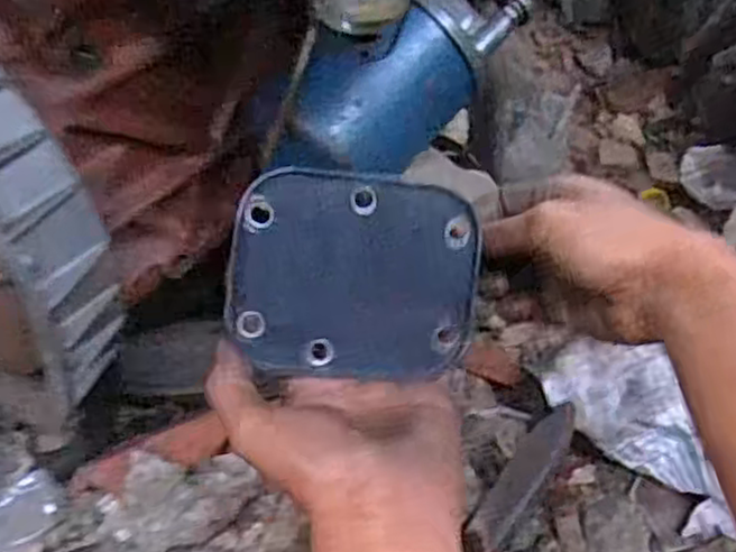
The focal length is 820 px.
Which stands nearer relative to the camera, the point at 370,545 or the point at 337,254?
the point at 370,545

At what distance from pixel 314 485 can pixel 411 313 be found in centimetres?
10.5

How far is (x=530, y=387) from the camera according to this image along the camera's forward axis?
27.87 inches

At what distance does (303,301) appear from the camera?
381 millimetres

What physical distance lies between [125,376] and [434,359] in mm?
372

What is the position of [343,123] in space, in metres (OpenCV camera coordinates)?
(-0.015, -0.094, 0.508)

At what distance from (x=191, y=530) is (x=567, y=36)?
717mm

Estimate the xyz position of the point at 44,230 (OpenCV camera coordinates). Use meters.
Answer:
(-0.184, -0.026, 0.464)

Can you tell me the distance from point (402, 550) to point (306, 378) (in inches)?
4.11

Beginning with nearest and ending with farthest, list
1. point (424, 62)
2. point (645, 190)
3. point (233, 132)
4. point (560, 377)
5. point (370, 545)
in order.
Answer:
1. point (370, 545)
2. point (424, 62)
3. point (233, 132)
4. point (560, 377)
5. point (645, 190)

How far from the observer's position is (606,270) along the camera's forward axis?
37.8 cm

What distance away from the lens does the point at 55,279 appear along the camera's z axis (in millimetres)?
472

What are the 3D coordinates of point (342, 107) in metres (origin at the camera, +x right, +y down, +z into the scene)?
(-0.016, -0.104, 0.506)

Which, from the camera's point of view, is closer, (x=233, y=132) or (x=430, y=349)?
(x=430, y=349)

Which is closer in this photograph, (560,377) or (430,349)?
(430,349)

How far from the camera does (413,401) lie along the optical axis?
0.365 metres

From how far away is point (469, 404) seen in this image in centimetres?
67.0

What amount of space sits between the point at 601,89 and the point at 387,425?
710 millimetres

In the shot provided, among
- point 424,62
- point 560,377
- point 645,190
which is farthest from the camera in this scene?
point 645,190

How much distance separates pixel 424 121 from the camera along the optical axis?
530 mm

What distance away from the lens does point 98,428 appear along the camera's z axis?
0.697m

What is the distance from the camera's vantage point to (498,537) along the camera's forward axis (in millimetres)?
606

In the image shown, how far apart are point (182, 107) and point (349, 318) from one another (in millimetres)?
254
